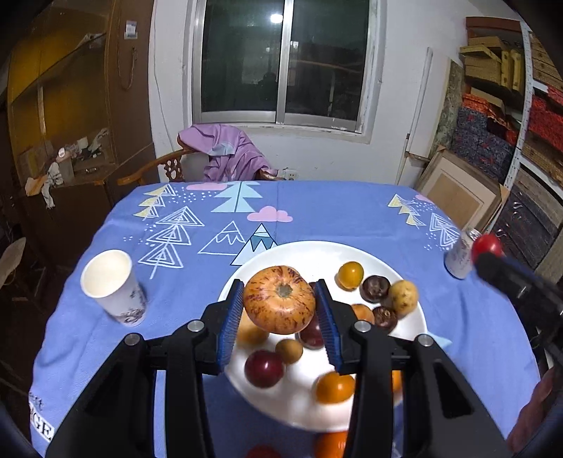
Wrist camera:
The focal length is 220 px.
- Please tell me whether the white plate near column 309, row 415 or the streaked orange-red apple near column 279, row 299 is farther from the camera. Answer in a sentence.
- The white plate is farther.
- How far from the camera would you say pixel column 334, row 182 is in mm? Answer in a sentence.
- The camera is 548 millimetres from pixel column 334, row 182.
- Pixel column 214, row 386 further away than pixel column 176, row 286? Reply YES or NO.
- NO
- Let me check the distance from pixel column 334, row 182 to the streaked orange-red apple near column 279, row 299. Report lengths in mm. Tell me briefly.
- Somewhere around 496 millimetres.
- Distance of pixel column 415, row 334 from the lens in mm? Tell me briefly.
- 206 millimetres from the camera.
- which one closer to camera, pixel column 173, row 126 or pixel column 316, row 338? Tell me briefly.
- Should be pixel column 316, row 338.
- Say the depth of pixel column 338, row 176. Report lengths in mm. Tell me briefly.
- Maybe 1377 millimetres.
- how far is it the white plate near column 309, row 415 to pixel column 173, row 126
Report lengths in mm. Tell me briefly.
- About 1411 millimetres.
